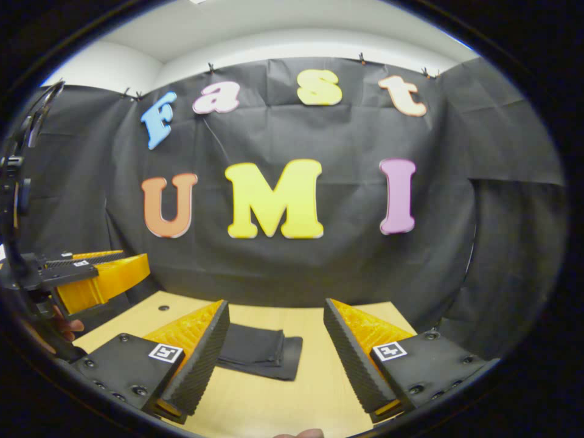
depth reading for the surface at (280, 327) ... 590 millimetres.
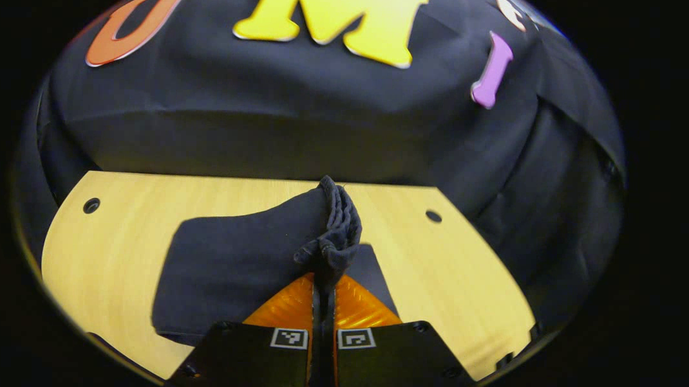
depth reading for the surface at (361, 40) ... 232 millimetres.
